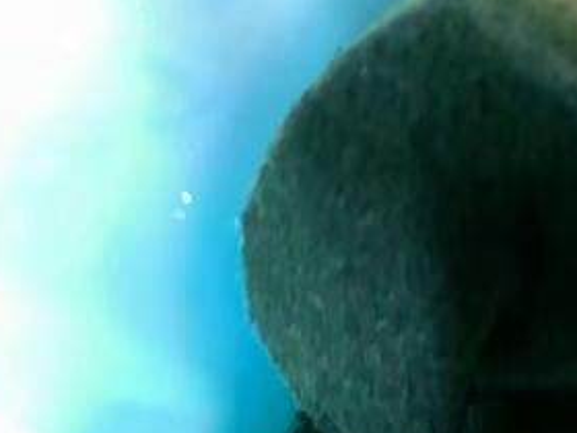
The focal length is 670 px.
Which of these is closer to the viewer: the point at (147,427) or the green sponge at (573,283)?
The green sponge at (573,283).
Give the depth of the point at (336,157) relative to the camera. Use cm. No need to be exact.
7 centimeters.
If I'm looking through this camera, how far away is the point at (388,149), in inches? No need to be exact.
3 inches.
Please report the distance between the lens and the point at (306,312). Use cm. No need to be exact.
7 centimeters.
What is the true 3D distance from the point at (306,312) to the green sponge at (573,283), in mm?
31 millimeters.
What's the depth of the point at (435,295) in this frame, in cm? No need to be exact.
7 centimeters.
